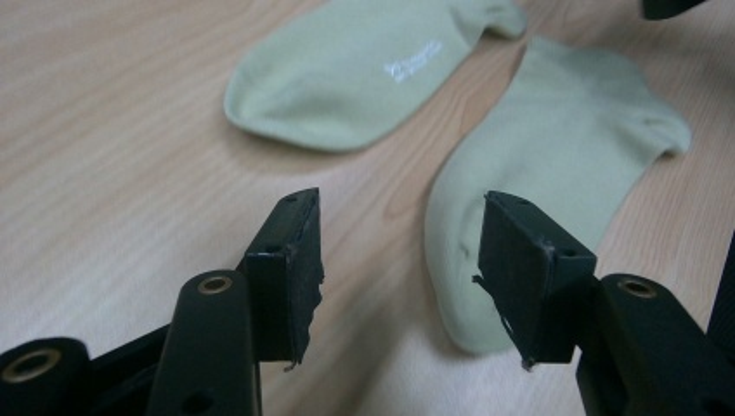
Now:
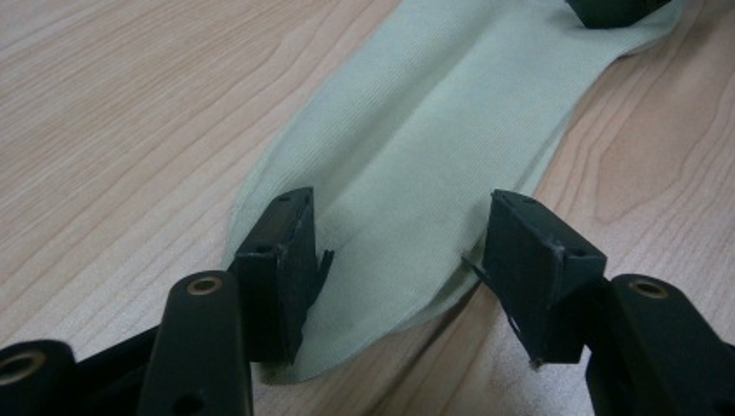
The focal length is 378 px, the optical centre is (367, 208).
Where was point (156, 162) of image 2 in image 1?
[153, 67]
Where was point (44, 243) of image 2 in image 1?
[59, 110]
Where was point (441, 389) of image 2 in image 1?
[352, 215]
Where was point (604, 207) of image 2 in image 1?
[465, 127]
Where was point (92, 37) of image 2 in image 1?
out of view
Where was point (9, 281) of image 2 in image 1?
[30, 132]
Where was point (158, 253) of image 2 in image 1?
[154, 125]
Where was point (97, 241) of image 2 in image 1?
[105, 113]
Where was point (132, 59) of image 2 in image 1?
out of view
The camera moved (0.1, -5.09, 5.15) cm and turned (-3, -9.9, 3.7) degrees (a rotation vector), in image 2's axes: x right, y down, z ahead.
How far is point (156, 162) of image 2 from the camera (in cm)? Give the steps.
Match in image 1: (153, 67)
Lens distortion: small
Without the rotation = (153, 67) rotated by (3, 9.9, -3.7) degrees = (221, 68)
Parallax in y = 68 - 162 = -94 px
Pixels from centre = 68 - 208 = -140 px
Depth = (focal length · move down - pixels from centre · move ahead) / parallax = (378 · (-5.09) - (-140) · 5.15) / (-94) = (-1924.02 - (-721)) / (-94) = -1203.02 / (-94) = 12.8 cm
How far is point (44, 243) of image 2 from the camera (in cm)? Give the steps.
Match in image 1: (59, 110)
Lens distortion: small
Without the rotation = (59, 110) rotated by (3, 9.9, -3.7) degrees = (147, 117)
Parallax in y = 117 - 243 = -126 px
Pixels from centre = 117 - 208 = -91 px
Depth = (focal length · move down - pixels from centre · move ahead) / parallax = (378 · (-5.09) - (-91) · 5.15) / (-126) = (-1924.02 - (-468.65)) / (-126) = -1455.37 / (-126) = 11.6 cm
